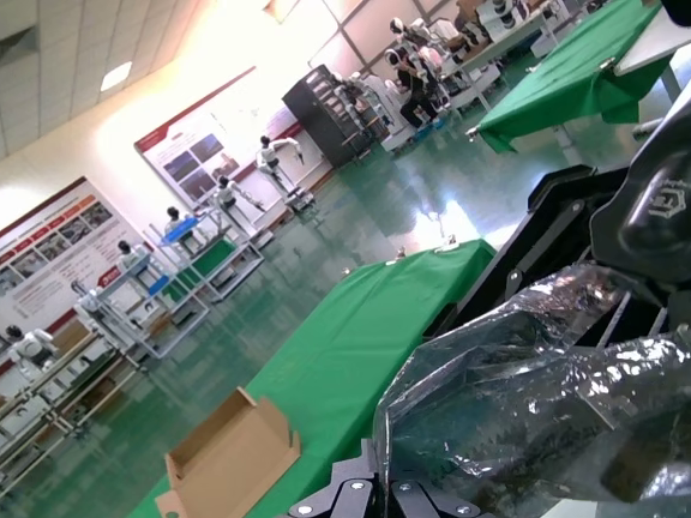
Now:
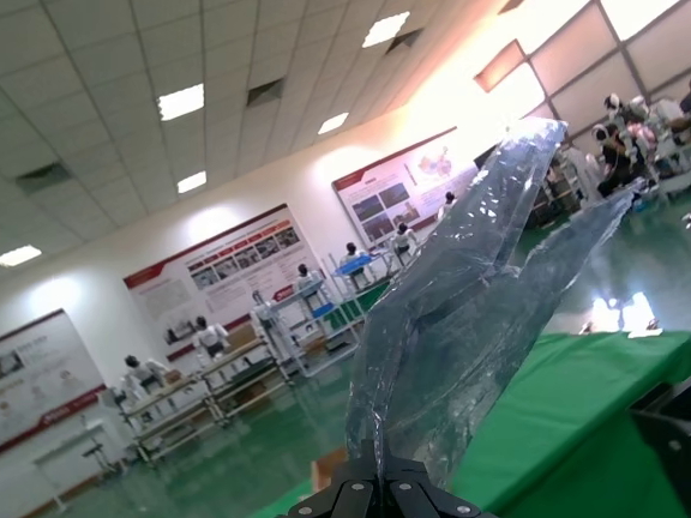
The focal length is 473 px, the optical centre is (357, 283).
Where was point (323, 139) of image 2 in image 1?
[109, 96]
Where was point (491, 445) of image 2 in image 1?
[333, 387]
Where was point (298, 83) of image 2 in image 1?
[56, 32]
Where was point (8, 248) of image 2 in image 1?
out of view
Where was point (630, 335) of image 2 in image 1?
[435, 251]
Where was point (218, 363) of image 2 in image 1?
[50, 372]
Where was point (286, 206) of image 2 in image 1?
[85, 180]
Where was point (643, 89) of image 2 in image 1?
[422, 11]
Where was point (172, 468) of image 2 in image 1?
[25, 500]
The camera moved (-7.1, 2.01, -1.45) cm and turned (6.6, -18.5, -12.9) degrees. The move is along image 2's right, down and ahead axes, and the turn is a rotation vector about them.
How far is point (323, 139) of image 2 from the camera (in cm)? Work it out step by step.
Same point in image 1: (109, 96)
Lens distortion: small
With the camera's turn undone = (109, 96) rotated by (-6.6, 18.5, 12.9) degrees = (320, 142)
Parallax in x = 320 - 323 = -3 px, too small to triangulate
Estimated depth ≈ 826.5 cm
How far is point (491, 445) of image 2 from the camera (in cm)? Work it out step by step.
Same point in image 1: (333, 387)
Lens distortion: small
With the camera's turn undone = (333, 387) rotated by (-6.6, 18.5, 12.9) degrees = (458, 459)
Parallax in x = 458 - 491 = -33 px
Pixels from centre = 458 - 357 = 101 px
Depth = (focal length · move right - pixels from centre · move ahead) / parallax = (473 · (-7.1) - 101 · (-1.45)) / (-33) = (-3358.3 - (-146.45)) / (-33) = -3211.85 / (-33) = 97.3 cm
